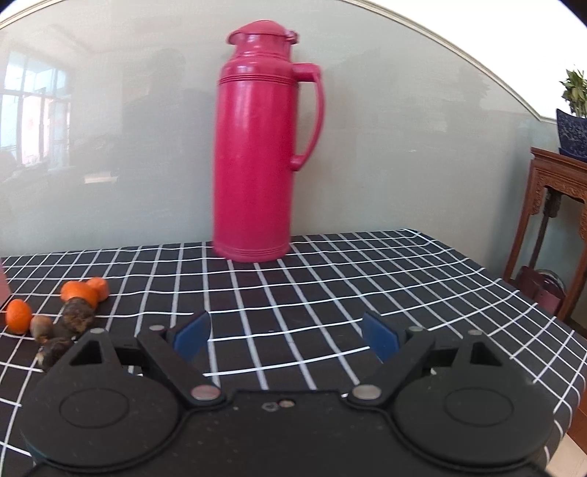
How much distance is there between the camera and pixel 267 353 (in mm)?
244

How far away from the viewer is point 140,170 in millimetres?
429

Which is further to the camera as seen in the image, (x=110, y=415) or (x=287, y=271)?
(x=287, y=271)

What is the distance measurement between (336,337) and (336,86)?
473 millimetres

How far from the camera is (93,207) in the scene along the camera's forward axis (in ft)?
1.373

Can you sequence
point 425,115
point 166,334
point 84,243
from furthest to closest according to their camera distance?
point 425,115
point 84,243
point 166,334

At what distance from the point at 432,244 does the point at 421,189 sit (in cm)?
17.2

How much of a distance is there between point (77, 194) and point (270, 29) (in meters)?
0.444

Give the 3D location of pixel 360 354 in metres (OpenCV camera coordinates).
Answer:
(0.071, 0.103, 0.249)

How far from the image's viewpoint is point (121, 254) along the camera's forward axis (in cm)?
40.5

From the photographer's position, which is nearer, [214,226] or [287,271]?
[287,271]

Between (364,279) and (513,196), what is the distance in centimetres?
94.6

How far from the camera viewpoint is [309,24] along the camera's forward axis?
15.98 inches

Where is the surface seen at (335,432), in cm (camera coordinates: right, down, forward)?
(1.0, 3.6, 4.5)

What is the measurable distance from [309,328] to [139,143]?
16.43 inches

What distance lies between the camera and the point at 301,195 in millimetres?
545

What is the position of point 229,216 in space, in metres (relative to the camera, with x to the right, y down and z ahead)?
(-0.090, -0.051, 0.411)

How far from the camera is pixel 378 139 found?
550mm

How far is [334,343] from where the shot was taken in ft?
0.862

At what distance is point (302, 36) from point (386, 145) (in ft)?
1.002

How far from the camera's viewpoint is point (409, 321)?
0.300 metres

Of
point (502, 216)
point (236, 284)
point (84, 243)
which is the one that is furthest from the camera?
point (502, 216)

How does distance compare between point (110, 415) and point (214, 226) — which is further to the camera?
point (214, 226)
